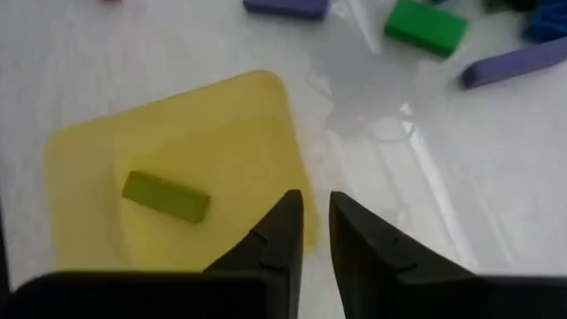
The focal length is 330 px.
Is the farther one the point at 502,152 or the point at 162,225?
the point at 162,225

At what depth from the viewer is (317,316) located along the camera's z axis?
10.45 inches

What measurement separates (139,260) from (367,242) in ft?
0.900

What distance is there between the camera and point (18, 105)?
33.3cm

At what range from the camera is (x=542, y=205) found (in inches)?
9.90

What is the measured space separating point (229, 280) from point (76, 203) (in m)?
0.310

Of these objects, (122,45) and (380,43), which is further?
(122,45)

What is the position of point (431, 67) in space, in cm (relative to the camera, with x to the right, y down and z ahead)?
(12.5, -7.8, 27.5)

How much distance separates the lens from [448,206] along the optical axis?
0.261m

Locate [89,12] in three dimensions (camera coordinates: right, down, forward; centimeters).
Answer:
(-20.1, -15.2, 33.4)

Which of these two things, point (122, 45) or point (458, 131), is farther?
point (122, 45)

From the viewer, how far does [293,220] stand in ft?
0.268

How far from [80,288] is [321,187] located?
0.812 ft

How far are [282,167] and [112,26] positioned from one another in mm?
227

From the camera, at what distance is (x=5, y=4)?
352mm

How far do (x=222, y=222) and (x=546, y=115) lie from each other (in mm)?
278

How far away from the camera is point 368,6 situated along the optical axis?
0.949 feet

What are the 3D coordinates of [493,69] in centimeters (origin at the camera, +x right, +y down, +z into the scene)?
(16.1, -6.9, 24.8)

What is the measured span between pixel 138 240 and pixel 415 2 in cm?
31.5

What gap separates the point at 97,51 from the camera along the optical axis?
1.071 ft

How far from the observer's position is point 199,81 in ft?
1.000

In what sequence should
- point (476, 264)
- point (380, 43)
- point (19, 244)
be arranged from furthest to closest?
point (19, 244) > point (380, 43) > point (476, 264)

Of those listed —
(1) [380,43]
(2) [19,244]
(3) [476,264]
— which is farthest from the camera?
(2) [19,244]
